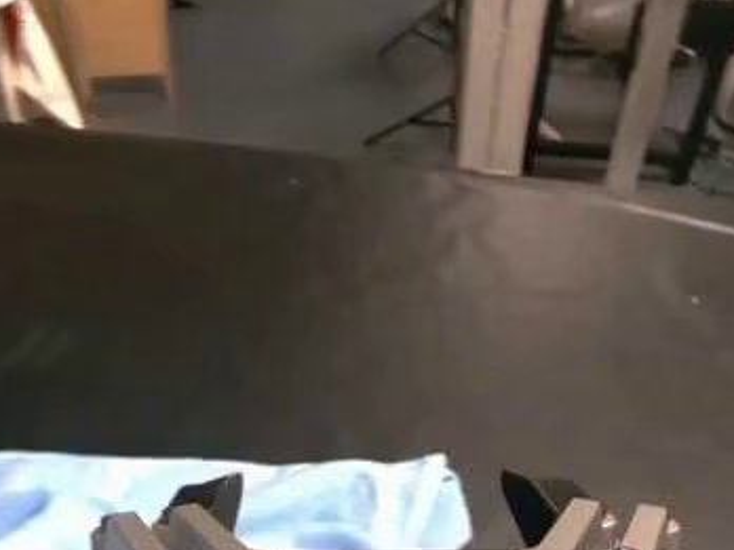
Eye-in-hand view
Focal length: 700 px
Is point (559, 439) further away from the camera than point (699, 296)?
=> no
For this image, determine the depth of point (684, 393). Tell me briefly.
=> Approximately 0.360 m.
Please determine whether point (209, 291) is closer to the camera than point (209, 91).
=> yes
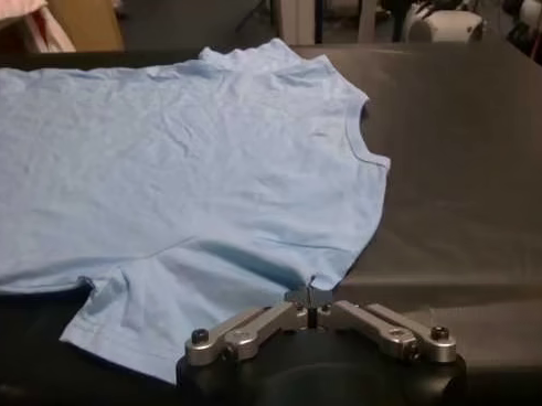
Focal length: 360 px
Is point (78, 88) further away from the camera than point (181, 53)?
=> no
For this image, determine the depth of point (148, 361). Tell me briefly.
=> Approximately 0.238 m.
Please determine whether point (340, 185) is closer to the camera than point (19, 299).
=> no
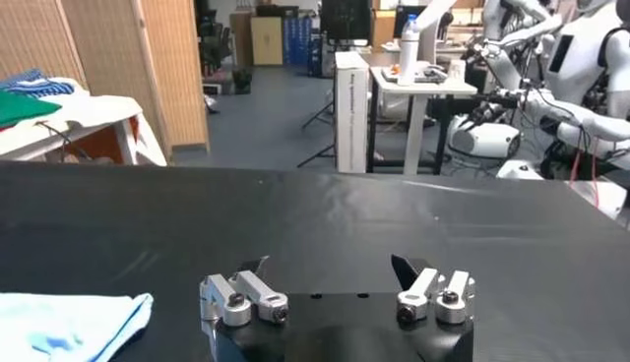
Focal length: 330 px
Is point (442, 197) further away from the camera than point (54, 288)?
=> yes
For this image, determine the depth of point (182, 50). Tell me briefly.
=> Approximately 2.313 m.
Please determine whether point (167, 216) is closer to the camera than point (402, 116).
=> yes
